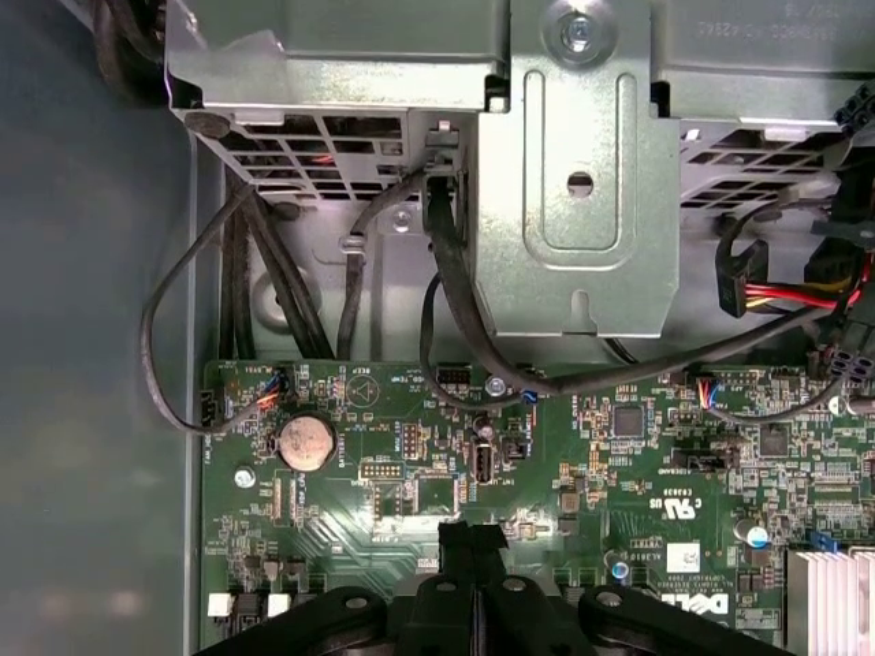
**Question:** Starting above the coin battery at pixel (304, 440), does the gripper need to move left in the image to reach the metal drive cage?
**Answer:** no

**Question:** If this picture were projected onto a screen, which side would the metal drive cage be on for the audience in front: left or right?
**Answer:** right

**Question:** Rotate this image 180 degrees: would the coin battery at pixel (304, 440) then appear lower than the metal drive cage?
**Answer:** no

